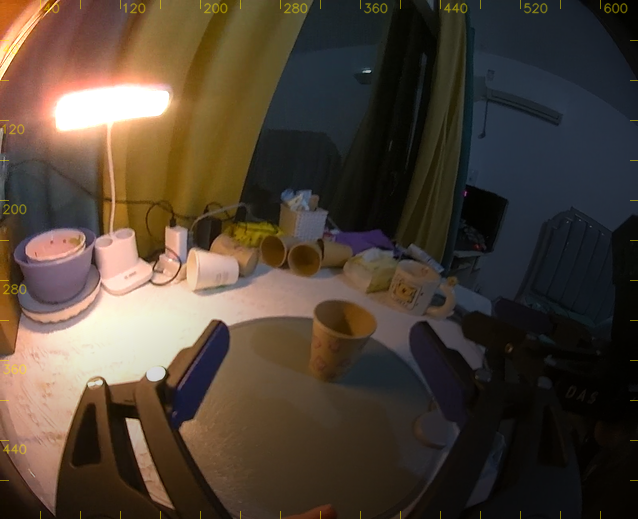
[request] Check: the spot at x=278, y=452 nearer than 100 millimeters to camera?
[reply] No
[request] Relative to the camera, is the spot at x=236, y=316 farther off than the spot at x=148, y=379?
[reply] Yes
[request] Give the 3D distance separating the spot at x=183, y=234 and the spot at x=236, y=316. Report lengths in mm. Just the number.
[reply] 200
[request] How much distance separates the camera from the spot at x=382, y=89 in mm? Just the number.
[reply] 1034
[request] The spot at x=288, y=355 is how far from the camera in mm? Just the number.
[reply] 317
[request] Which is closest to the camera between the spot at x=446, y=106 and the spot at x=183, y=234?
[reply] spot at x=183, y=234
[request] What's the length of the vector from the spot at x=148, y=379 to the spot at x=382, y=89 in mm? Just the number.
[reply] 1413
